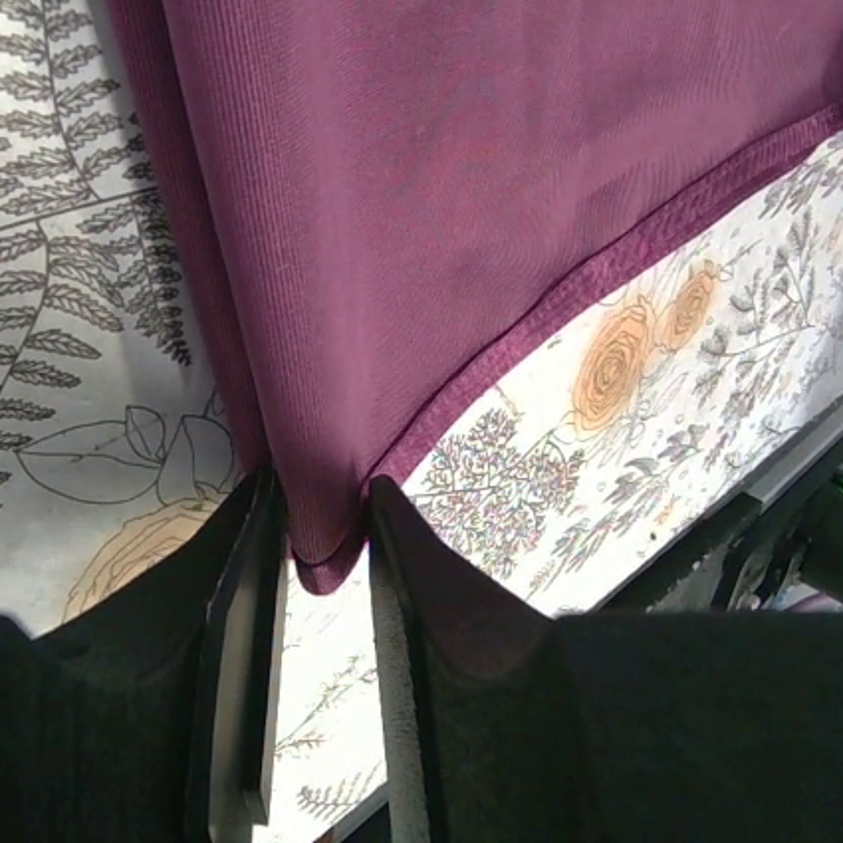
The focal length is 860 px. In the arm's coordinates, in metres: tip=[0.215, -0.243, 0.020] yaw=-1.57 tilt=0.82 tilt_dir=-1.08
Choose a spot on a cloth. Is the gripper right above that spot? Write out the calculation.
Cloth: at (473, 94)
Where the gripper would land: (320, 483)
Gap right in the picture ≈ 0.043 m
Gap up in the picture ≈ 0.060 m
Picture right, in the arm's axes = (cos(yaw), sin(yaw)) = (cos(-1.57), sin(-1.57)) = (0.001, -1.000)
Picture up, in the arm's axes = (-sin(yaw), cos(yaw)) = (1.000, 0.001)
Move = gap right × picture right + gap up × picture up = 0.043 × (0.001, -1.000) + 0.060 × (1.000, 0.001) = (0.060, -0.043) m
Target = tip + move = (0.215, -0.243) + (0.060, -0.043) = (0.275, -0.286) m
Length of the move = √(0.060² + (-0.043)²) = 0.074 m
Lined up (within 0.02 m)? 0.074 ≥ 0.02, so no
